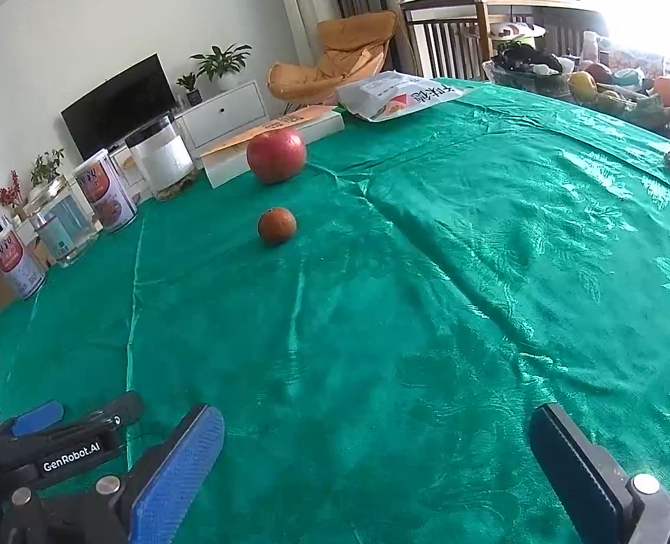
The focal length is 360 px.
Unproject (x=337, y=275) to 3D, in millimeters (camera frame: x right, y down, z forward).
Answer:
(1, 2, 252)

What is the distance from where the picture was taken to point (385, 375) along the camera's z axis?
0.18 m

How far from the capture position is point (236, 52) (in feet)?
7.87

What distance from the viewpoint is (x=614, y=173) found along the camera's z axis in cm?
26.0

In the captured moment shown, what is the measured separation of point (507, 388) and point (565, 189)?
0.20 metres

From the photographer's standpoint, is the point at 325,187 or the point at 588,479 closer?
the point at 588,479

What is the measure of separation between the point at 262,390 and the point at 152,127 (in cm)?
44.3

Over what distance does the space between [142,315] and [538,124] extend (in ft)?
1.57

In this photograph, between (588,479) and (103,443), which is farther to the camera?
(103,443)

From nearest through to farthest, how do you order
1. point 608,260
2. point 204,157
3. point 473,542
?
1. point 473,542
2. point 608,260
3. point 204,157

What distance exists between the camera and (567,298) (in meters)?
0.18

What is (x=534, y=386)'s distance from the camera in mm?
149

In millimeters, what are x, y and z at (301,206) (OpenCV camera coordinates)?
(-33, -63, 347)

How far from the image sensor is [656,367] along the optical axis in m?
0.13

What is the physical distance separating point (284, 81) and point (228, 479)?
2079 mm

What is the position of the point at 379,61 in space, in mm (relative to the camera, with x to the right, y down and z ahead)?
(200, -1093, 1652)

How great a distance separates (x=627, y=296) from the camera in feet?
0.54

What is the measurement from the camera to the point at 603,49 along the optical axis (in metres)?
0.63

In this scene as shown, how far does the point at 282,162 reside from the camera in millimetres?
388

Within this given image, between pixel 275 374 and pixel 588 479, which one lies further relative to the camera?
pixel 275 374

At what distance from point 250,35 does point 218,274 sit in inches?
112.17

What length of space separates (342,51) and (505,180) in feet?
7.19

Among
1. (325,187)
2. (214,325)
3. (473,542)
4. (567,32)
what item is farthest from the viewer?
(567,32)
